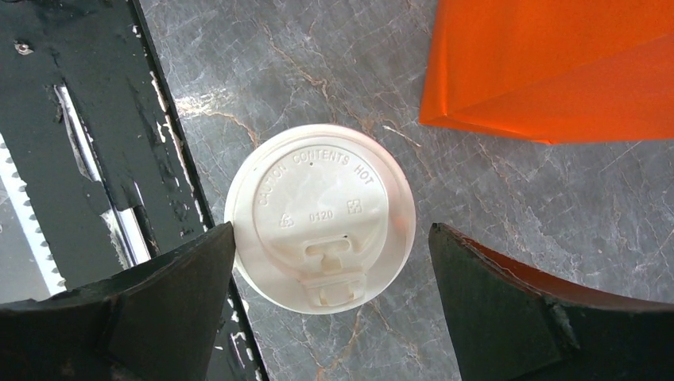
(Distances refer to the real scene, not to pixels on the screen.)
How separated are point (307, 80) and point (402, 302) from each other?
19.4 centimetres

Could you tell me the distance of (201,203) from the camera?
0.869ft

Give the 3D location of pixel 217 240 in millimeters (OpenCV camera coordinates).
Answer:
(-43, 18, 125)

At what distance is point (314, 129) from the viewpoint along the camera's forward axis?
0.153 m

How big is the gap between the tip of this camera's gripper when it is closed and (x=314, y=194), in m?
0.018

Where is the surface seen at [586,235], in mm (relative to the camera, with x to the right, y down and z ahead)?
(213, 37, 290)

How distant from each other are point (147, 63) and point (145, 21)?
0.029m

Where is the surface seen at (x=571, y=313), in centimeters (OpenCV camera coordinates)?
(4.2, 2.2, 6.1)

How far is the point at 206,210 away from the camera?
0.265m

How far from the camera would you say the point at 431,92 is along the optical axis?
0.798 feet

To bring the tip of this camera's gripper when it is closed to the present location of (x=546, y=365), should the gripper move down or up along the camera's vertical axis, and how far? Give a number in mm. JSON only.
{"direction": "down", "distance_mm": 18}

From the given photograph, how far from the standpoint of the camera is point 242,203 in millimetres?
149

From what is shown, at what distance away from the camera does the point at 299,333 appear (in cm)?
28.0

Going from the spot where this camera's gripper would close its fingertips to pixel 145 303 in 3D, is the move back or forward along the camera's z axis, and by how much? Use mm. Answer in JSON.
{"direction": "back", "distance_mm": 71}

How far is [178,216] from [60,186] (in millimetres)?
86

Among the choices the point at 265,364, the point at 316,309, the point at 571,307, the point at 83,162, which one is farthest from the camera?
the point at 265,364

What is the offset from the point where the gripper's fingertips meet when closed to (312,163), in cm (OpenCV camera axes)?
(-0.8, -2.9, 0.1)

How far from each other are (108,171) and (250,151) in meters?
0.106

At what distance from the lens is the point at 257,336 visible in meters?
0.277

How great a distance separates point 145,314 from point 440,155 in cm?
24.0

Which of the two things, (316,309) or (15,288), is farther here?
(15,288)

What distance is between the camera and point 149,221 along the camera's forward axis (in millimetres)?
261

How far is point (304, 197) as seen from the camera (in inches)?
5.96

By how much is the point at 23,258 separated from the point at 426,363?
1.073ft

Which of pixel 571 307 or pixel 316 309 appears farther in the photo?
pixel 316 309

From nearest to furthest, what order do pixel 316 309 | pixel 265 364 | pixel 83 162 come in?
pixel 316 309, pixel 83 162, pixel 265 364

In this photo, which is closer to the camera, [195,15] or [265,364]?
[195,15]
